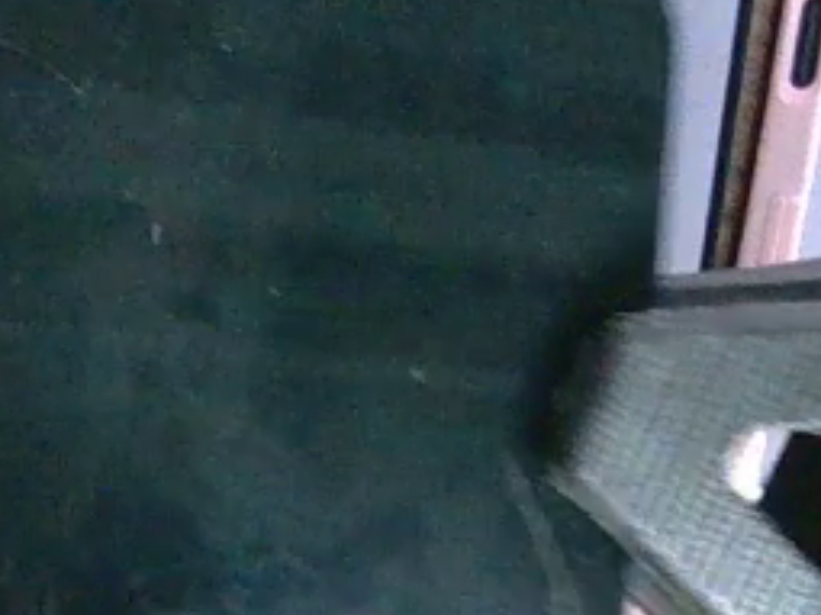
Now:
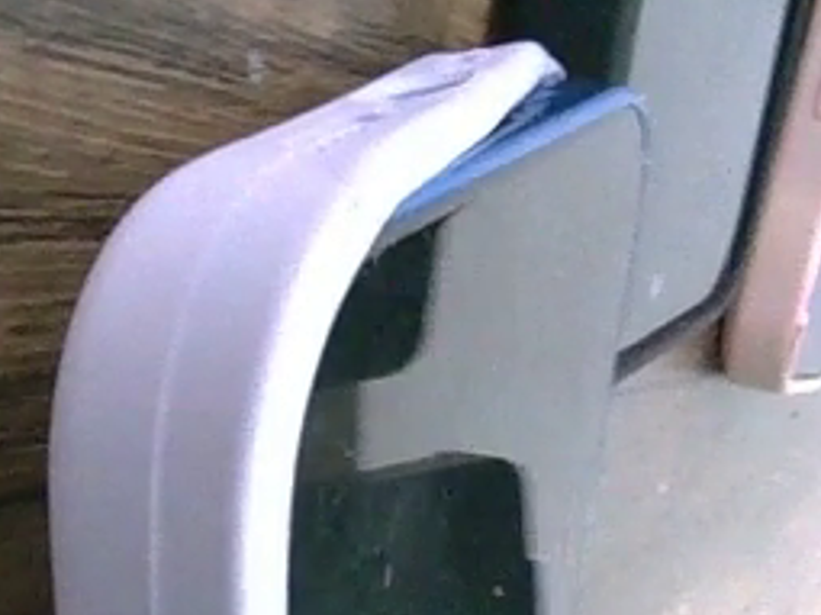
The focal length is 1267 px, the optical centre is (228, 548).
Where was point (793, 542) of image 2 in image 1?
out of view
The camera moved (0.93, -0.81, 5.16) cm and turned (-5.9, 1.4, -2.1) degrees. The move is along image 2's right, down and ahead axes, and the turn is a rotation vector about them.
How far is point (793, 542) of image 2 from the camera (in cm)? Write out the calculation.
In image 1: out of view, so can't triangulate
Depth by eye ≈ 40.9 cm
